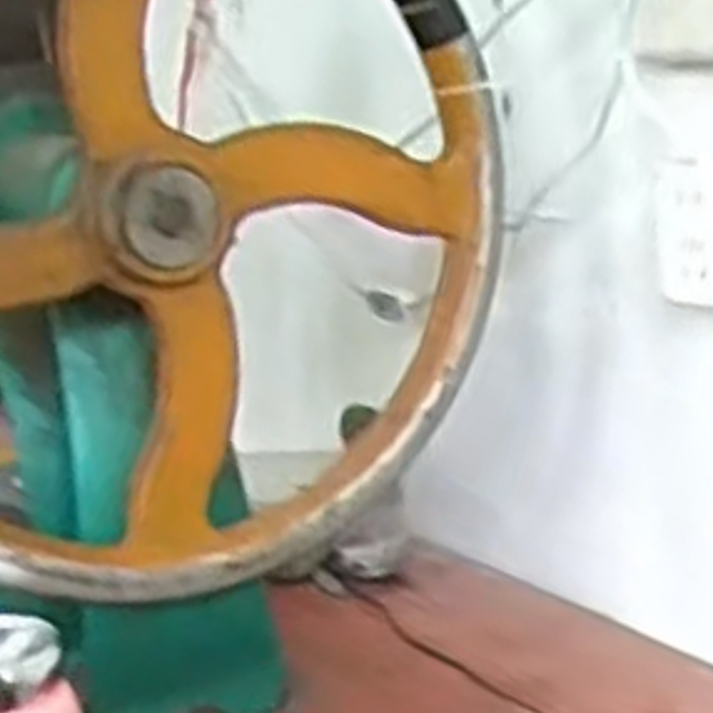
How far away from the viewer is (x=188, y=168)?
78.5 centimetres

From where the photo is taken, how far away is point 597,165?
3.104ft

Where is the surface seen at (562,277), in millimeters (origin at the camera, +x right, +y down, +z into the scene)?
(131, -49, 1017)

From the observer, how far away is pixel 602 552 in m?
1.07

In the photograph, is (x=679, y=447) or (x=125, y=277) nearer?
(x=125, y=277)

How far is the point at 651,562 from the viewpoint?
1.03m

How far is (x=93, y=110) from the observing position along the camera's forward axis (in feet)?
2.54

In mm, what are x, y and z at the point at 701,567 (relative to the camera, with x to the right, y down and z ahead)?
(216, 132, 989)

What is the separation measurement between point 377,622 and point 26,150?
384 mm

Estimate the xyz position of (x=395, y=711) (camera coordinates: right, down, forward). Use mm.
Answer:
(24, 219, 963)

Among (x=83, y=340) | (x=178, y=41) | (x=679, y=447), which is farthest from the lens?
(x=178, y=41)

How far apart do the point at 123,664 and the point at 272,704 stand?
0.12 m

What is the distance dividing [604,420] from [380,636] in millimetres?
203

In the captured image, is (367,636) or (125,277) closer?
(125,277)

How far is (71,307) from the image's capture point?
853 mm

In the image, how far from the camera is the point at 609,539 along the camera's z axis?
105.8cm

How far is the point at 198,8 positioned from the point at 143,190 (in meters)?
0.75

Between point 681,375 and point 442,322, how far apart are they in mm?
163

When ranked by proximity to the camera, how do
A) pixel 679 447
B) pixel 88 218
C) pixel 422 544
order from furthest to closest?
pixel 422 544 → pixel 679 447 → pixel 88 218

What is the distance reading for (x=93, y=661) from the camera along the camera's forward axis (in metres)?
0.88

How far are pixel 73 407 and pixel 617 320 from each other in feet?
1.12

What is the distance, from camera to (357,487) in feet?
2.75
